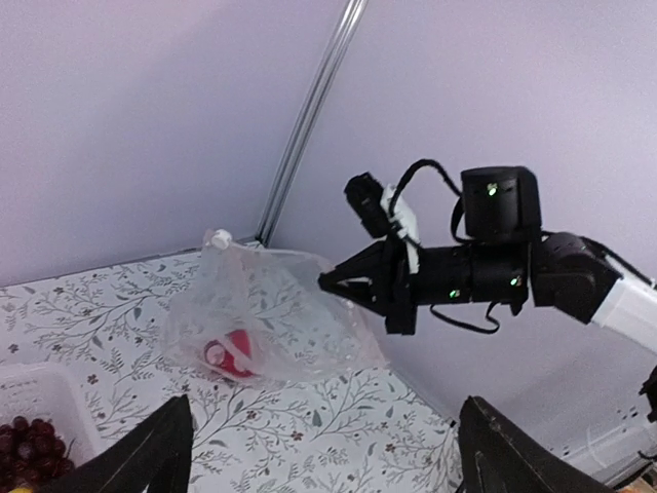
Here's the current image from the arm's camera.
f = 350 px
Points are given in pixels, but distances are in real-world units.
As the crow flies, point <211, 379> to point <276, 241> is 46 cm.
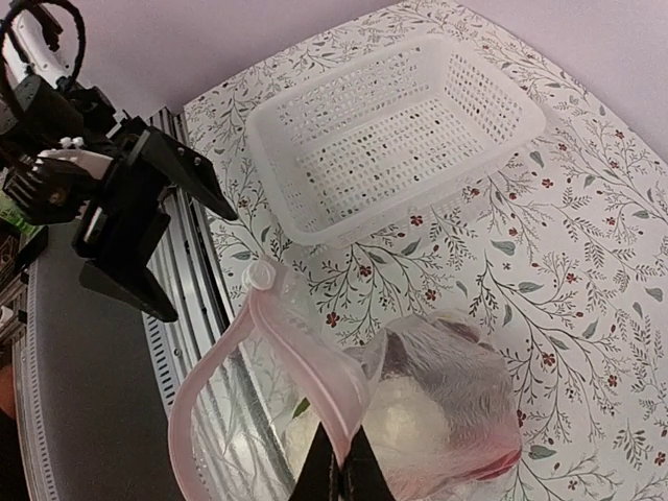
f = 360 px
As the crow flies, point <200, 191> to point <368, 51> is 60 cm.
